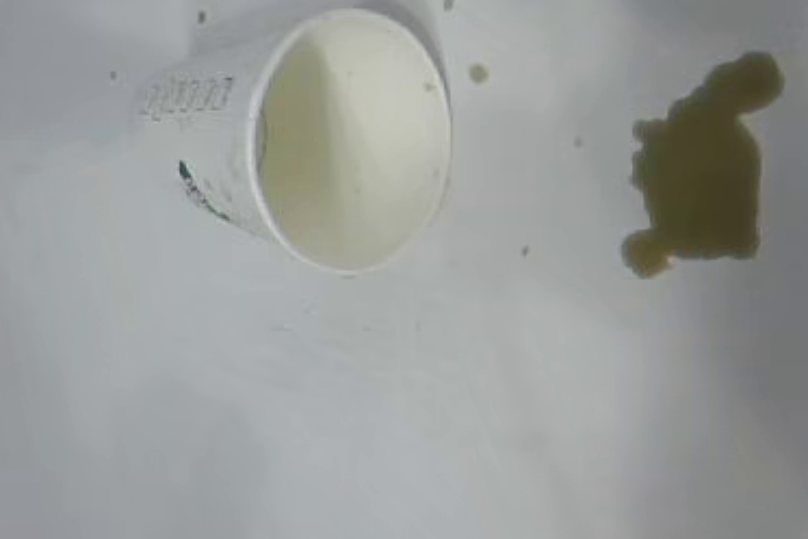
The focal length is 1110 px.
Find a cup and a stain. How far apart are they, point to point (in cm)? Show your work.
Cup: at (306, 133), depth: about 44.8 cm
Stain: at (696, 169), depth: about 34.0 cm
Difference across the image: about 14.0 cm
Depth difference = 44.8 - 34.0 = 10.8 cm
Straight-line distance = sqrt(difference across the image^2 + depth difference^2) = sqrt(14.0^2 + 10.8^2) = 17.7 cm
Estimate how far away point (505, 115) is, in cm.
38.7
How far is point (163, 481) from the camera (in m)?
0.534
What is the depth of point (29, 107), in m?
0.581
